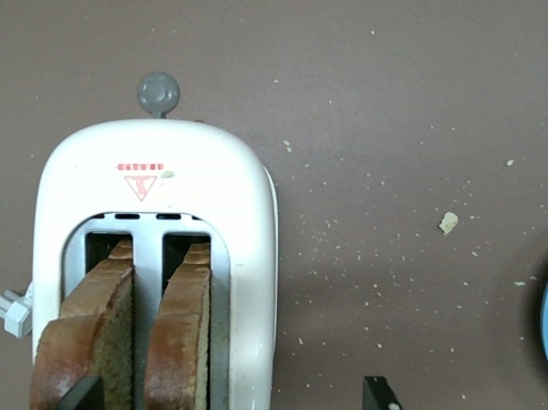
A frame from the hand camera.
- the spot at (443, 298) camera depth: 0.390 m
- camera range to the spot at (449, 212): 0.388 m
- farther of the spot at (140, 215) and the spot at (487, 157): the spot at (487, 157)
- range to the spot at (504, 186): 0.390 m
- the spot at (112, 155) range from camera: 0.225 m
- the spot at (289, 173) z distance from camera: 0.388 m
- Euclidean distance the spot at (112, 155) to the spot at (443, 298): 0.305 m
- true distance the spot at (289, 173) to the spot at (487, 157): 0.173 m
